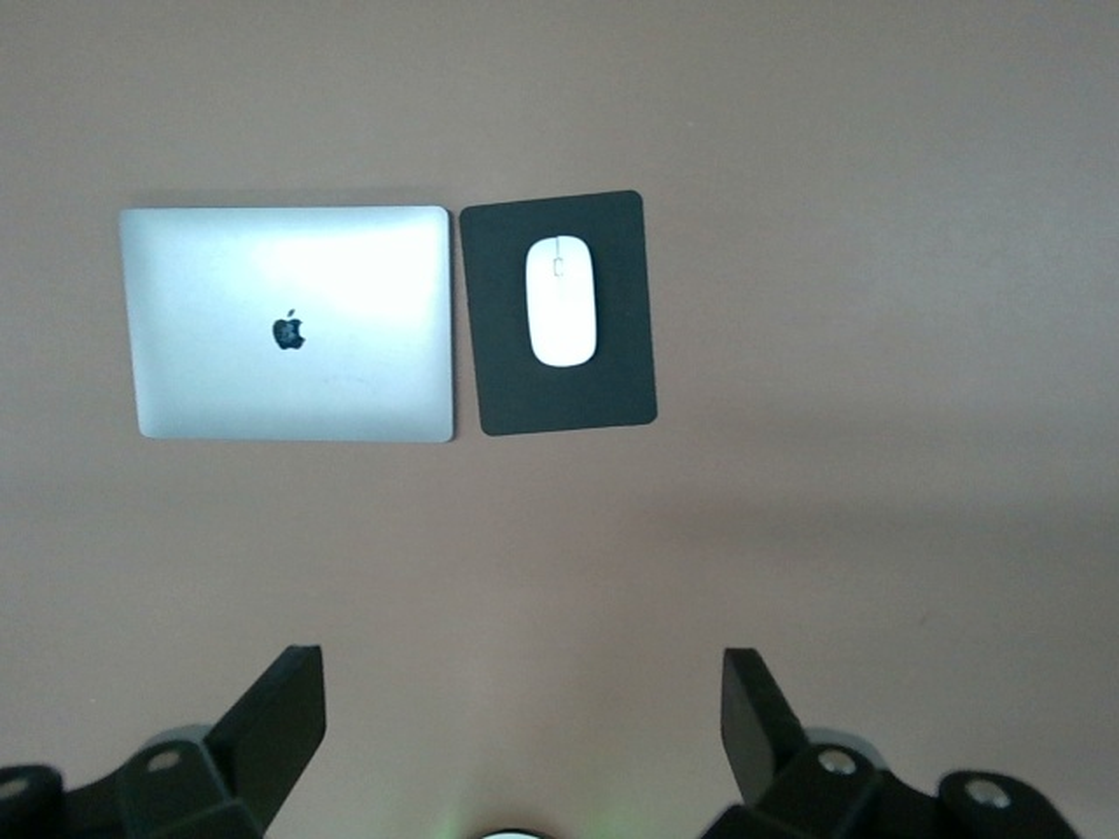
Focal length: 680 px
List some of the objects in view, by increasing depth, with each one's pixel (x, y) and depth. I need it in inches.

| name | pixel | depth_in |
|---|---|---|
| white computer mouse | [560, 271] | 23.4 |
| silver laptop | [292, 324] | 24.5 |
| black mouse pad | [516, 394] | 24.8 |

